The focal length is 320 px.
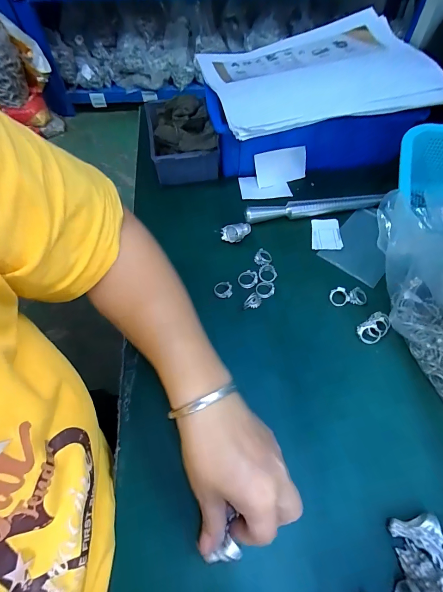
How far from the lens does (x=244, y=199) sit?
451mm

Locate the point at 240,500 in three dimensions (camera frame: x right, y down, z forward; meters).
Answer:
(0.013, 0.137, 0.212)

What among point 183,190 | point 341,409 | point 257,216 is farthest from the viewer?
point 183,190

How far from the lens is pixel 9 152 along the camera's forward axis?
16.3 cm

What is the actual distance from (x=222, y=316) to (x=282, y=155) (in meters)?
0.25

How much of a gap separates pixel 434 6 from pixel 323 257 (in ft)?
1.17

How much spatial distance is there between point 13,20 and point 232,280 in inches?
96.39

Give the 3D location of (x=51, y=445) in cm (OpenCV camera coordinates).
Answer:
(-9.5, 8.4, 17.7)

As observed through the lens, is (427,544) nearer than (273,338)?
Yes

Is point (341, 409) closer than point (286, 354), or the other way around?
point (341, 409)

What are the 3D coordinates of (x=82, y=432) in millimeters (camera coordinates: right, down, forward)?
(-88, 86, 198)

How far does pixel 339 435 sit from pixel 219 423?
0.495ft

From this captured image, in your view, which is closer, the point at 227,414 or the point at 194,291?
the point at 227,414

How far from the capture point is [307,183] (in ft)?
1.55

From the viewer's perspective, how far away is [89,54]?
200.4cm

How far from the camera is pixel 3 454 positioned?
0.14 metres

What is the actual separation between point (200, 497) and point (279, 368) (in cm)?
15.2

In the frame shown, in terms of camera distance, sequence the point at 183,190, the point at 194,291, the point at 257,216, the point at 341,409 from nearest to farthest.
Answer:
the point at 341,409 < the point at 194,291 < the point at 257,216 < the point at 183,190

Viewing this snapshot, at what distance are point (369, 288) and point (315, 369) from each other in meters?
0.12

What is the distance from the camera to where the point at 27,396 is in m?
0.16

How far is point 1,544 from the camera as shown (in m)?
0.15

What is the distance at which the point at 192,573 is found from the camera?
0.26 metres

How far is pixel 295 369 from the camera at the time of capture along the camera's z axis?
33.6 centimetres
